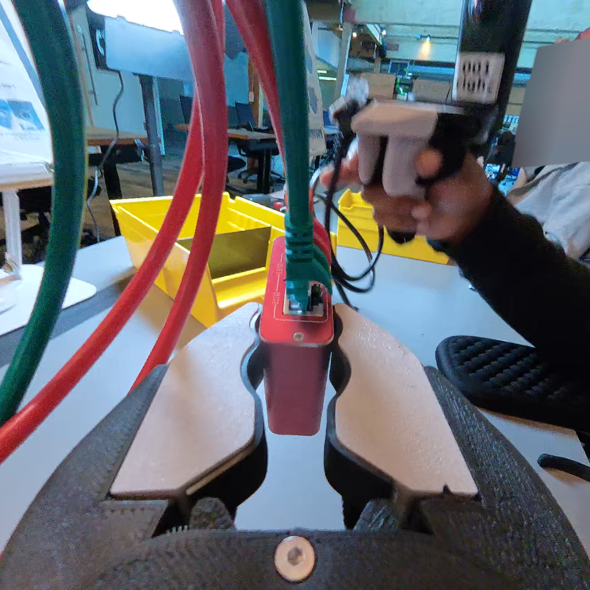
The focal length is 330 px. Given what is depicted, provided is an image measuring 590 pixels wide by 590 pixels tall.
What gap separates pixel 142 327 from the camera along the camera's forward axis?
41.7 centimetres

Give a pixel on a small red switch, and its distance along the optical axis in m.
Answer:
(295, 367), 0.106 m

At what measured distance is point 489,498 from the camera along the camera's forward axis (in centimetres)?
5.8

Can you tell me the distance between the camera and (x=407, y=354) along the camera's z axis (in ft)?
0.319

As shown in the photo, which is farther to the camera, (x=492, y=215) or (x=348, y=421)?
(x=492, y=215)

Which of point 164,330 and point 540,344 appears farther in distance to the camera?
point 540,344

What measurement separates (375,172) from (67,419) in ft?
1.089

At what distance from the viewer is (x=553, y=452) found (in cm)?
29.6

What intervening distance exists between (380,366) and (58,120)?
0.089m

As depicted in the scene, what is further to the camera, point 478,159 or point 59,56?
point 478,159

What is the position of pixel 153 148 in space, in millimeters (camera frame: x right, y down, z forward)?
(-314, -319, 789)

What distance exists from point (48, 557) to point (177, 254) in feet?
1.247

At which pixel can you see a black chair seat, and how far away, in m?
(510, 372), 0.368 m

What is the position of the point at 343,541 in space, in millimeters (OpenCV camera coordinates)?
(8, 39, 48)

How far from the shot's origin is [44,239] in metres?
2.157

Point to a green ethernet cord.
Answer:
(287,106)

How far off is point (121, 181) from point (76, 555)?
497.6 cm

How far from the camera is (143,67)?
68.8 cm

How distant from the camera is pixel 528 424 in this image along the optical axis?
0.324 m

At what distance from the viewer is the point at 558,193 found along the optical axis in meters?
0.873
